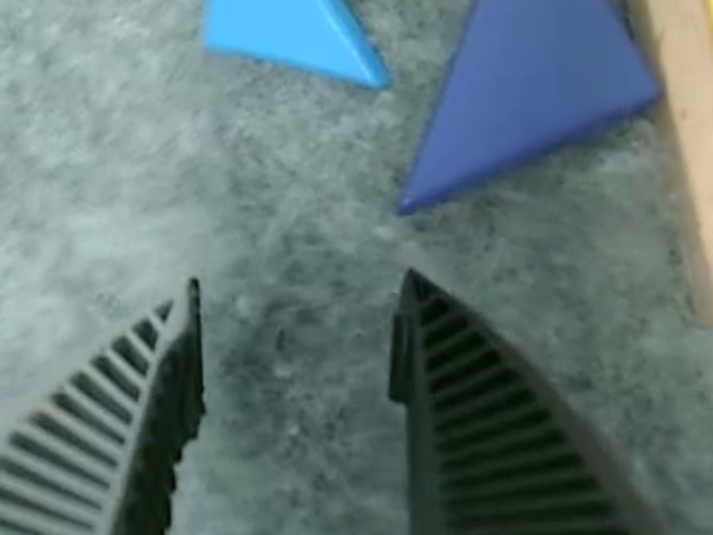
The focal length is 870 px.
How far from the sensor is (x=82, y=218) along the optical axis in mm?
153

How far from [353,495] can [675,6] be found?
9.9 centimetres

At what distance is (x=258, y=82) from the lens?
0.156 m

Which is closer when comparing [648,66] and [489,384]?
[489,384]

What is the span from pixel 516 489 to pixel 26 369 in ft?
0.302

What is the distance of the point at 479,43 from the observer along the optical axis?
15.0 centimetres

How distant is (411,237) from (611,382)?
4.0 cm

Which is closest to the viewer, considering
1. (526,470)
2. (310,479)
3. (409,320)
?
(526,470)

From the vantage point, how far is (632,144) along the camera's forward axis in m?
0.154

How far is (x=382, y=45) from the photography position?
15.7 centimetres

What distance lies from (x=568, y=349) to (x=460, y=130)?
0.041m

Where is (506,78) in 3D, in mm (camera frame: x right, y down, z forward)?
(25, -32, 149)

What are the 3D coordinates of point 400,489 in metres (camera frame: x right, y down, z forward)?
(0.007, 0.035, 0.144)

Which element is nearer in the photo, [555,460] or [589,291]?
[555,460]

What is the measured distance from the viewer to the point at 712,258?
0.145 m

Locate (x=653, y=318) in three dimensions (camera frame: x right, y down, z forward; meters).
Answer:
(0.049, 0.008, 0.151)

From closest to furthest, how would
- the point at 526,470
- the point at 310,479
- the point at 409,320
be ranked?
the point at 526,470
the point at 409,320
the point at 310,479

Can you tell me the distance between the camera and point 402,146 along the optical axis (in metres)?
0.154

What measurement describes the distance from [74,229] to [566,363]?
88 mm

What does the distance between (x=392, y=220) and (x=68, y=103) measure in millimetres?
63

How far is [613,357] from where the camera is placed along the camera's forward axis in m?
0.150

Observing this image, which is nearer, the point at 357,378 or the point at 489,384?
the point at 489,384

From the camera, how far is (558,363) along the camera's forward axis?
0.491 ft
